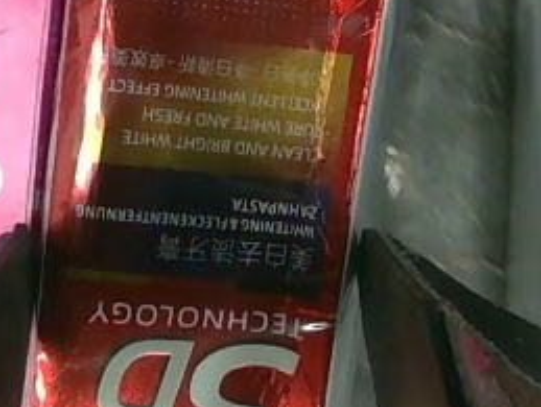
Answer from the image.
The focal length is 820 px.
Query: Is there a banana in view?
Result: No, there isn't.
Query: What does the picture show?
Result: A shiny red toothpaste package seen upside down between dark gripper fingers, with something pink to its left and a grey surface to its right.
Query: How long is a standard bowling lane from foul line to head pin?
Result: It is 60 feet, or about 18.3 metres, long.
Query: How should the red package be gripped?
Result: Gently by its sides, without crushing it.
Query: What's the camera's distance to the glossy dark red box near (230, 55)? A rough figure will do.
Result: Around 13 cm
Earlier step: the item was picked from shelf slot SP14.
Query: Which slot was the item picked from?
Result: Slot SP14.
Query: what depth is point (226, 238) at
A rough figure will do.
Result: Around 14 cm
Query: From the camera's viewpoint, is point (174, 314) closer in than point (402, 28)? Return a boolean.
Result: True
